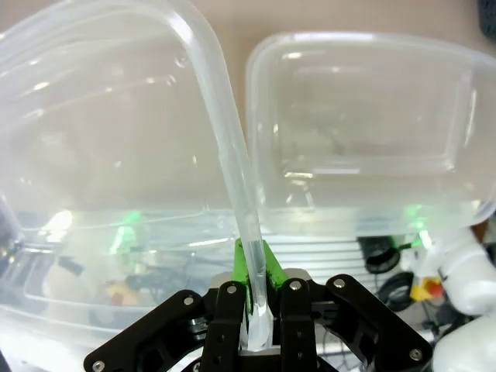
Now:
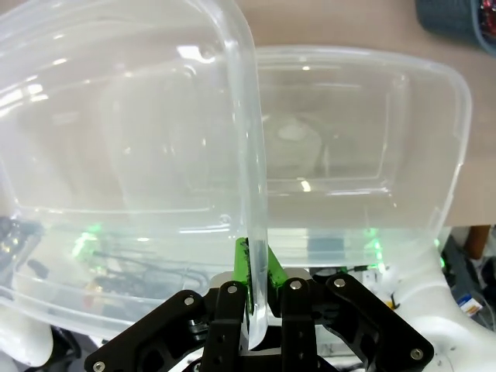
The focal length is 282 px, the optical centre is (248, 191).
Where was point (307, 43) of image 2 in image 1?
[402, 35]
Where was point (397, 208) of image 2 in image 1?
[454, 184]
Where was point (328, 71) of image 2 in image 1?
[417, 61]
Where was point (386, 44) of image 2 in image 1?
[457, 43]
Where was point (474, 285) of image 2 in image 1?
hidden
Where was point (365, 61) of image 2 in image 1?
[443, 55]
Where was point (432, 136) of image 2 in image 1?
[484, 121]
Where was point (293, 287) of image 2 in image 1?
on the gripper
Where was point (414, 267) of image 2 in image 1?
[457, 240]
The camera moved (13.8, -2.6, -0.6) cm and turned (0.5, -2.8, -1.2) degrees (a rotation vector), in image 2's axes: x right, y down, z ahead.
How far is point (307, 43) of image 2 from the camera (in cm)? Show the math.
In image 1: (402, 35)
Lens distortion: too large to triangulate
Estimated depth ≈ 26.0 cm
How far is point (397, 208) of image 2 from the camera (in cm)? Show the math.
In image 1: (454, 184)
Lens distortion: too large to triangulate
Estimated depth ≈ 35.1 cm
